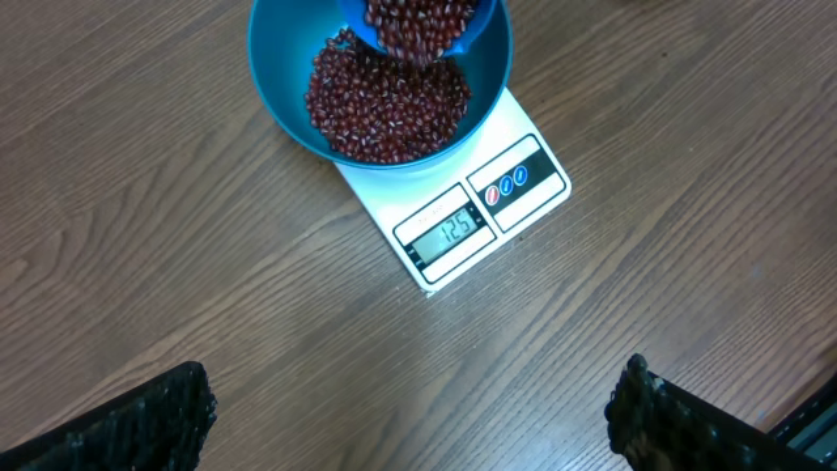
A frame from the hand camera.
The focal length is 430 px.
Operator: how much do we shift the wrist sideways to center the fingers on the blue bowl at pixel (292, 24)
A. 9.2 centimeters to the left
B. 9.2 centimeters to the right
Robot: A
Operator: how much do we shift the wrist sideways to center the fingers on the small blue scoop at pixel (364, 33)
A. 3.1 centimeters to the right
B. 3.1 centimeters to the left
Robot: B
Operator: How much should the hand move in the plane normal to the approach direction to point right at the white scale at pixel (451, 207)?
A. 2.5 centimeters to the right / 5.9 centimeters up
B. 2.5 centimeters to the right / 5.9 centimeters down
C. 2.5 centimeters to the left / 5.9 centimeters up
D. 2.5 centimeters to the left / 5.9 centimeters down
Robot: B
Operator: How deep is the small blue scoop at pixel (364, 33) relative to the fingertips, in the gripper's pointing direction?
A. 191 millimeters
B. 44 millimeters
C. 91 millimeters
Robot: A
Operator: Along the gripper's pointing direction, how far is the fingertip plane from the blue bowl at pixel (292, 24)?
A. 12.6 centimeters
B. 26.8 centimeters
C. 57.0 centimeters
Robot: B
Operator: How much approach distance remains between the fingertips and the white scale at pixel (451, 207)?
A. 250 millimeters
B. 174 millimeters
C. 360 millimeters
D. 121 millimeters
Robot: A
